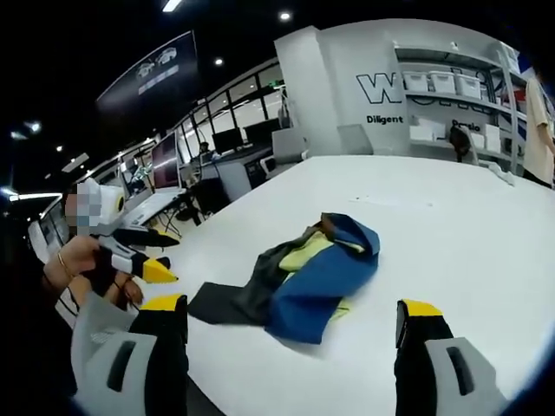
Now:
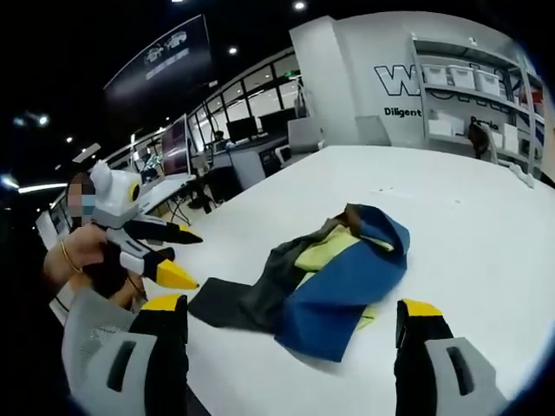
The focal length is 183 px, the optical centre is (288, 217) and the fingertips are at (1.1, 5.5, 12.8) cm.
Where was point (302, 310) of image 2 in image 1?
[287, 304]
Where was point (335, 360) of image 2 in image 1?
[315, 342]
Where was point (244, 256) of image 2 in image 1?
[233, 260]
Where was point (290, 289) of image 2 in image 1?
[275, 287]
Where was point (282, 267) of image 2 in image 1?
[268, 269]
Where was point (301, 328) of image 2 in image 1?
[286, 318]
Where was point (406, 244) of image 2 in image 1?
[375, 246]
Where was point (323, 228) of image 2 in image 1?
[303, 235]
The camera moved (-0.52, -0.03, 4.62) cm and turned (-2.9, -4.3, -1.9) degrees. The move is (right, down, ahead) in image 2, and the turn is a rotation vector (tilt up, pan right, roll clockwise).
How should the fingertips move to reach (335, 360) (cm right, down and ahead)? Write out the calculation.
Match in image 1: (315, 342)
Lens distortion: too large to triangulate
Depth by eye: about 13.6 cm
Right of the camera: about 4.7 cm
Down from the camera: about 14.2 cm
From the fingertips = (right, down, depth) - fingertips = (4.7, 14.2, 13.6) - (1.1, 5.5, 12.8) = (3.6, 8.7, 0.8) cm
Between the fingers? no
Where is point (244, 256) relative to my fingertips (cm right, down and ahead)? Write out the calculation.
Match in image 1: (233, 260)
Lens distortion: small
Without the rotation = (233, 260) rotated by (2.9, 4.3, 1.9) degrees = (247, 248)
Shift in y = 248 - 256 = -8 px, too small to triangulate
Depth by eye: about 36.0 cm
Right of the camera: about -9.0 cm
Down from the camera: about 7.9 cm
From the fingertips = (right, down, depth) - fingertips = (-9.0, 7.9, 36.0) - (1.1, 5.5, 12.8) = (-10.1, 2.4, 23.2) cm
Between the fingers? no
